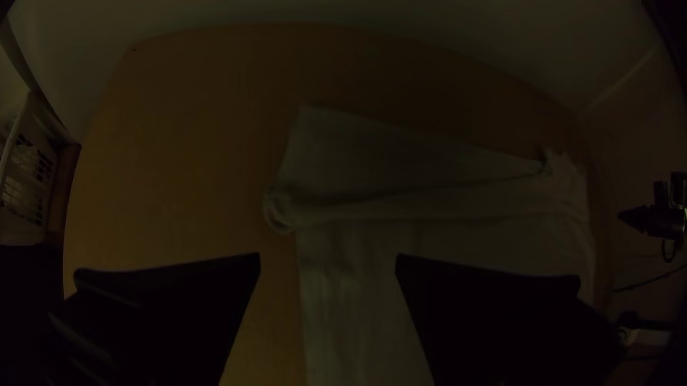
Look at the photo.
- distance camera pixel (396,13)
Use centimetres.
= 33.7
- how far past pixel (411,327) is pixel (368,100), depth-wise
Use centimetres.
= 8.2
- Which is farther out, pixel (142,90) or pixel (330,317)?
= pixel (142,90)
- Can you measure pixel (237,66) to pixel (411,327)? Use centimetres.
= 36.0
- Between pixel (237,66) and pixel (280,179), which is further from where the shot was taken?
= pixel (237,66)
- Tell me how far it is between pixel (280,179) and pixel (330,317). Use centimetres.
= 13.4
